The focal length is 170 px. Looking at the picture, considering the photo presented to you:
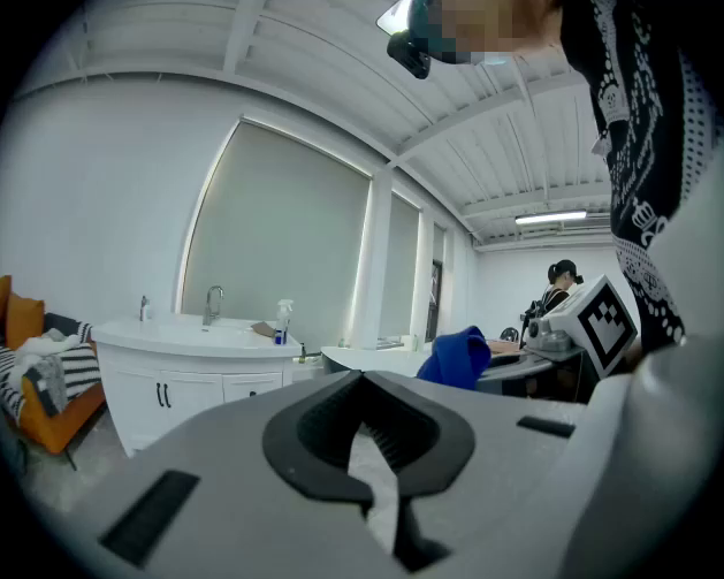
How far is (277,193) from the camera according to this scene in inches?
54.05

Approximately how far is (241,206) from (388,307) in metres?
1.98

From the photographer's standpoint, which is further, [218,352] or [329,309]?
[329,309]

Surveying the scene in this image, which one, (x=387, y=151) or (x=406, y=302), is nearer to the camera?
(x=387, y=151)

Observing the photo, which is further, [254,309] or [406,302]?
[406,302]

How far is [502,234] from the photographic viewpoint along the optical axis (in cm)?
338.6

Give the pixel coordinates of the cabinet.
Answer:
(190, 371)

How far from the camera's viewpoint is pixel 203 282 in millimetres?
1037

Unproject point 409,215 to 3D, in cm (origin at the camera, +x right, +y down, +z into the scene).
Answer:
(74.1, -115.7, 253.4)

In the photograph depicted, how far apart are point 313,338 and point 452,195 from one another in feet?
10.38

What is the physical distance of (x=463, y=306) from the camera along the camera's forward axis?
3.34 m

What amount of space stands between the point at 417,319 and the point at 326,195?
2.12m

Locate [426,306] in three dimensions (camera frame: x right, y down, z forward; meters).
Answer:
(0.998, 0.269, 2.576)

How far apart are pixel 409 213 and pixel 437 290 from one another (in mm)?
1490

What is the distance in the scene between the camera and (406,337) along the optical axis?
2433mm

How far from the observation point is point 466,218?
2.92m

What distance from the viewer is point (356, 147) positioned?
1.68m

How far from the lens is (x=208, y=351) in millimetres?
566
